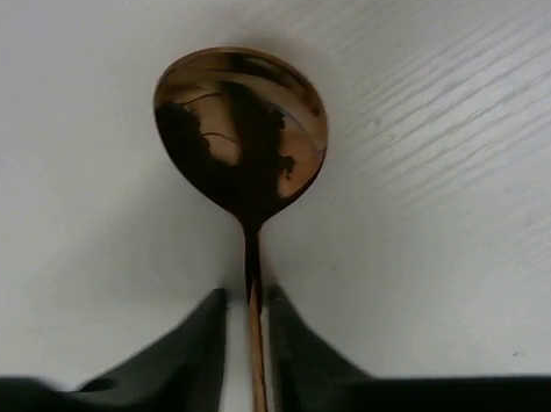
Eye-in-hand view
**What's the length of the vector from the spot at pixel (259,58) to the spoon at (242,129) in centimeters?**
1.7 centimeters

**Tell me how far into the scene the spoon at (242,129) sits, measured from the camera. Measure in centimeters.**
11.6 centimeters

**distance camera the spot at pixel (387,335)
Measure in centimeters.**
16.1 centimeters

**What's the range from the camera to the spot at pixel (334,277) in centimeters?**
14.8 centimeters

